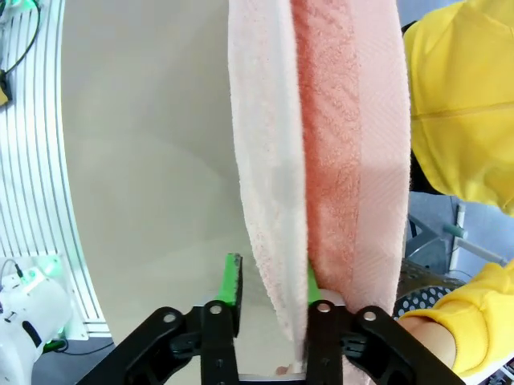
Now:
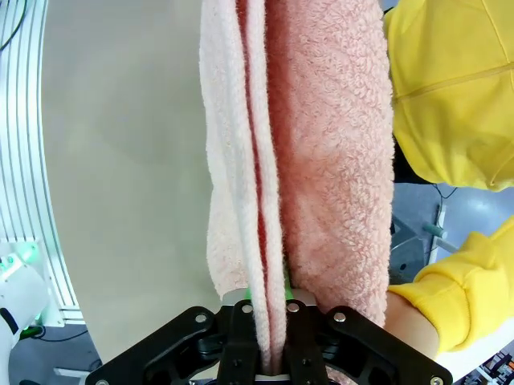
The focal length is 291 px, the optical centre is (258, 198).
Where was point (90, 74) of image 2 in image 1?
[110, 85]
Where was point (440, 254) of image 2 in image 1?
[461, 255]
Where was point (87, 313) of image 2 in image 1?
[112, 324]
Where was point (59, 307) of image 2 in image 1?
[82, 320]
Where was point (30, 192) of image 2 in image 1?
[52, 205]
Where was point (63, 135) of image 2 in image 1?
[85, 146]
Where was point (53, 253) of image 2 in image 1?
[76, 266]
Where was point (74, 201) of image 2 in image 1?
[98, 212]
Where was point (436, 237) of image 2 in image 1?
[457, 238]
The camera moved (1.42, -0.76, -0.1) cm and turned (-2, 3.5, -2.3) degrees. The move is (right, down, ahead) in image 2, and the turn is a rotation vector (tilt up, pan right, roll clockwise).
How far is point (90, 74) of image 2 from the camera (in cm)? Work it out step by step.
Same point in image 1: (110, 85)
Lens distortion: too large to triangulate
Depth by eye: about 36.6 cm
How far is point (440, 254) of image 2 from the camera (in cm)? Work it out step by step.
Same point in image 1: (461, 255)
Lens distortion: too large to triangulate
Depth by eye: about 178.2 cm
